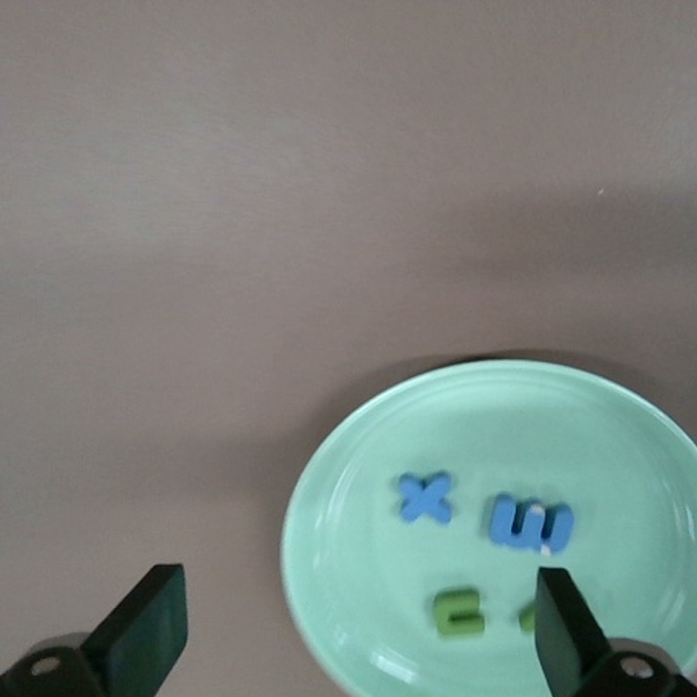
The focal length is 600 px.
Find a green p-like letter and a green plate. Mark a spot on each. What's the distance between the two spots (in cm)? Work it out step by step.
Green p-like letter: pixel (459, 617), depth ≈ 29.7 cm
Green plate: pixel (551, 433), depth ≈ 26.9 cm
Offset across the image ≈ 10.2 cm
Depth offset = 29.7 - 26.9 = 2.8 cm
Distance = √(offset across the image² + depth offset²) = √(10.2² + 2.8²) = 10.6 cm
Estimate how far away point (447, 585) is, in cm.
29.7
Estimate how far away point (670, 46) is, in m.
0.228
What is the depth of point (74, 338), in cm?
27.8
